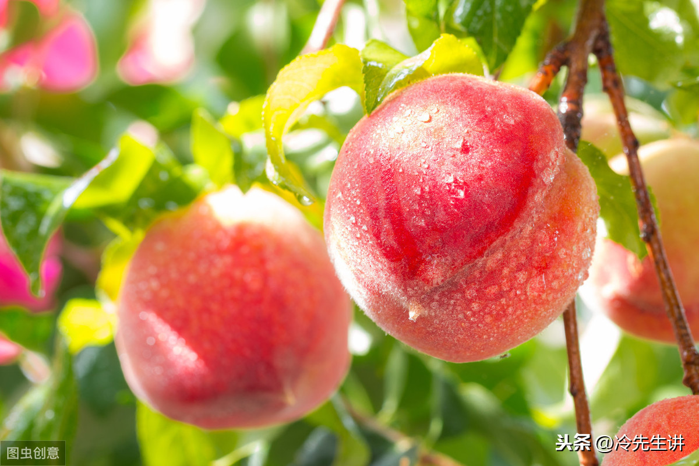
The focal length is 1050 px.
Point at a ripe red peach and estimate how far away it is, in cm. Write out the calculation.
Position in the image: (461, 216)
Edge pixels: (441, 76), (479, 359)
Size in the image = sqrt((479 - 441)^2 + (359 - 76)^2) = 286 px
Physical size: about 6.9 cm
Depth = focal length * physical size / size in the image = 1050 * 6.9 / 286 = 25.3 cm
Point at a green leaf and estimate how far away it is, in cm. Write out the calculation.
Position in the image: (298, 98)
Edge pixels: (269, 178), (335, 45)
Size in the image = sqrt((335 - 269)^2 + (178 - 45)^2) = 148 px
Physical size: about 4.1 cm
Depth = focal length * physical size / size in the image = 1050 * 4.1 / 148 = 29.1 cm
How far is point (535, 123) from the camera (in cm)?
25.9
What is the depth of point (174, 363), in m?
0.354
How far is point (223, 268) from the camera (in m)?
0.359
